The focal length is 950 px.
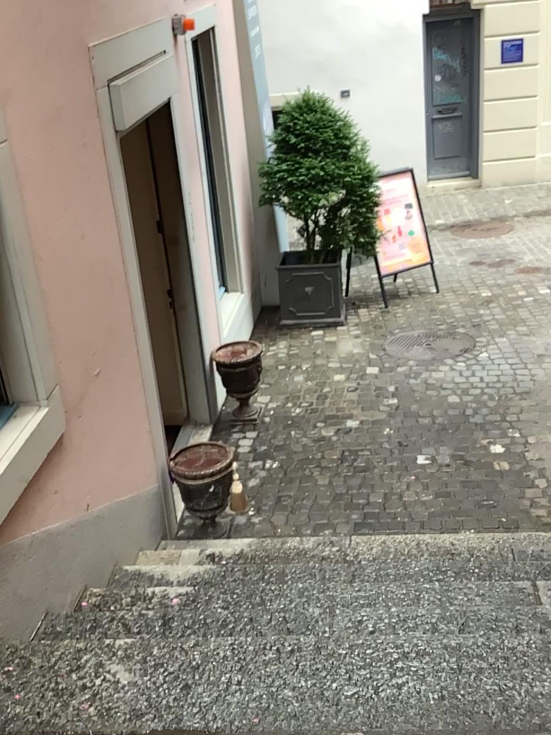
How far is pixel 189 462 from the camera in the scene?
4.98 metres

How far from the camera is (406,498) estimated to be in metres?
4.98

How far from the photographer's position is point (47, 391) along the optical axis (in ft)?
11.3

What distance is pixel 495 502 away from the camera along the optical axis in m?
4.83

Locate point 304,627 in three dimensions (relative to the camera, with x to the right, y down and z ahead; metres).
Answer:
(0.10, 0.87, 3.20)

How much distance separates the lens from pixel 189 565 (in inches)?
163

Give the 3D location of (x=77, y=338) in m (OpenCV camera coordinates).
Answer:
(-0.78, -0.12, 3.82)

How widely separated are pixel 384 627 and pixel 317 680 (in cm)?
46

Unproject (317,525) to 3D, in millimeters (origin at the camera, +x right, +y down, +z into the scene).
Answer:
(212, 784, 4735)

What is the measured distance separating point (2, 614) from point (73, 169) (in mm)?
1734

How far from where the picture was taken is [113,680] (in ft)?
9.21

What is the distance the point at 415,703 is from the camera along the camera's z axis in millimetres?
2585

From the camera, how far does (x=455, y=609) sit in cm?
323

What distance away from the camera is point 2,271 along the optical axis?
3.25 metres
